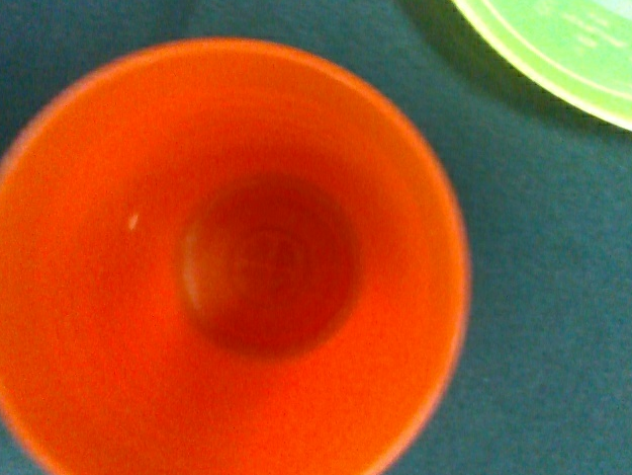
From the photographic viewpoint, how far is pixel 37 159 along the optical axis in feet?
0.328

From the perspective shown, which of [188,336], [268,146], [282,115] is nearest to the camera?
[282,115]

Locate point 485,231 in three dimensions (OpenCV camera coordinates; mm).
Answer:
(49, -2, 179)

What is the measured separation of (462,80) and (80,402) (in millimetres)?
133

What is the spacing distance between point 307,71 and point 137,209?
0.061 m

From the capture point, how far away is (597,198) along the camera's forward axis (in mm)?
178

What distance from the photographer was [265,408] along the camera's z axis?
0.471ft

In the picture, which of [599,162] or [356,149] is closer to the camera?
[356,149]

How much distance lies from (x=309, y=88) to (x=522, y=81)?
0.098m

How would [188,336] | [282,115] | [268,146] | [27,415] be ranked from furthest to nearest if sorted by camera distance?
[188,336] → [268,146] → [282,115] → [27,415]

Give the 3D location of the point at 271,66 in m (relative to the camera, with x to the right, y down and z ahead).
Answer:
(-0.007, -0.028, 0.100)

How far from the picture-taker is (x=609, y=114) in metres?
0.175

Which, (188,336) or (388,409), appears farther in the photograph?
(188,336)

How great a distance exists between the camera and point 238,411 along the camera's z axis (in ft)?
0.462

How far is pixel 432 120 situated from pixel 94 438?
12.4cm

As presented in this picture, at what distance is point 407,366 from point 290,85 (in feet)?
0.187

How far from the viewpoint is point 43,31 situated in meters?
0.183

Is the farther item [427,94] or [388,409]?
[427,94]

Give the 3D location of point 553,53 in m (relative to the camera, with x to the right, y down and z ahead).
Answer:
(0.068, -0.052, 0.177)

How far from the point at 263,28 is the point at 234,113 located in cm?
7.1

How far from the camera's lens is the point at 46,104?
7.20 inches

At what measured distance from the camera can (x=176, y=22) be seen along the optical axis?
0.183 meters

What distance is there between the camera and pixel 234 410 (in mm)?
141
